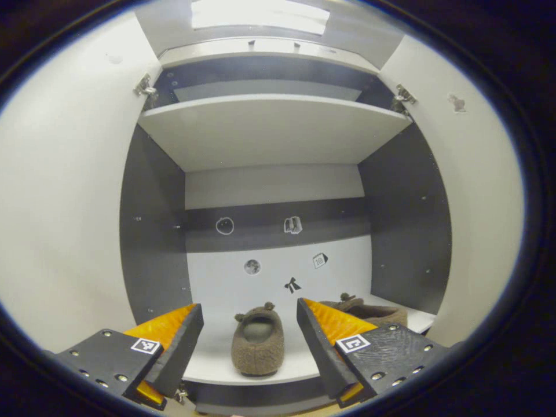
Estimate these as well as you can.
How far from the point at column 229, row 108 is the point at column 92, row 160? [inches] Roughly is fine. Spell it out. Eight inches.
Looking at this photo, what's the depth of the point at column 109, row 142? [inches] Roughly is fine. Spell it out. Five inches.
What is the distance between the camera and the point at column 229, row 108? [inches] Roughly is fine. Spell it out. Ten inches.
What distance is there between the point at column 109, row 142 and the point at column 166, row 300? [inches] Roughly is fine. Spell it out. Twelve inches.
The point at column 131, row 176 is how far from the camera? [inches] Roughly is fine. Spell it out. Eight inches.
